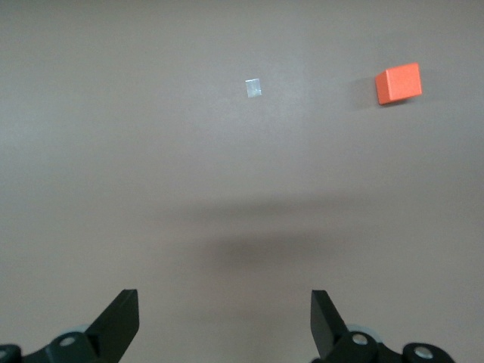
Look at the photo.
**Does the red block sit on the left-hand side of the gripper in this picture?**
no

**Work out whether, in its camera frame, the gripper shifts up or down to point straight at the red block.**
Go up.

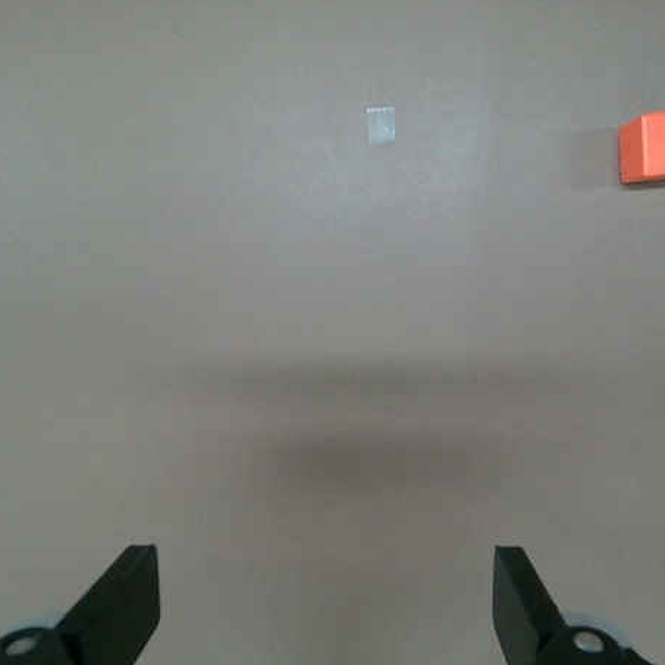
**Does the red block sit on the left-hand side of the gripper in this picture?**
no

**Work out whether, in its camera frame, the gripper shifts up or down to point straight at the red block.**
Go up.

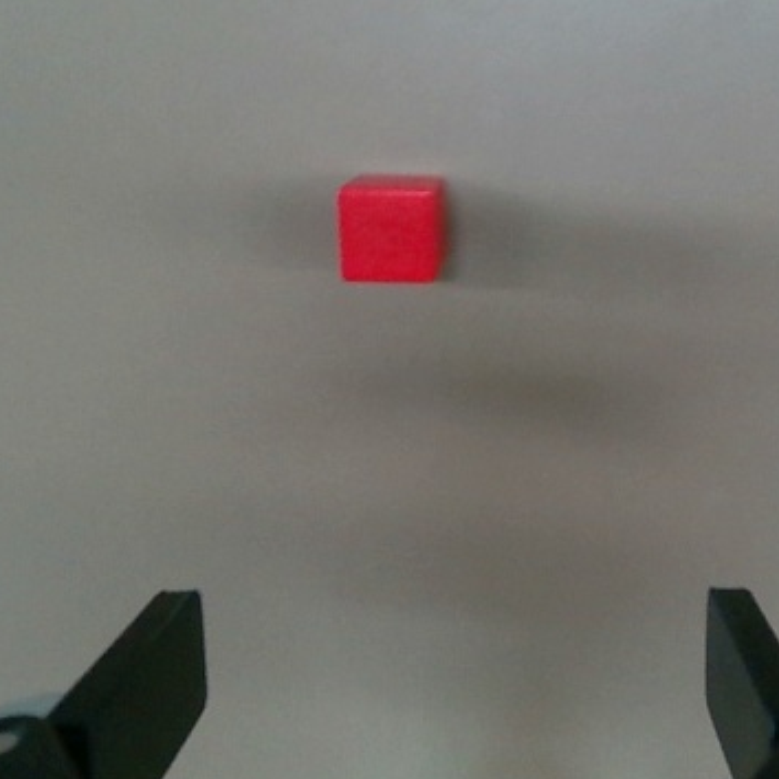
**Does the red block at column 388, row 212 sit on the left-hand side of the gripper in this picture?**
yes

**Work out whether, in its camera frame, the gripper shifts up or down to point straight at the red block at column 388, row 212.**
Go up.

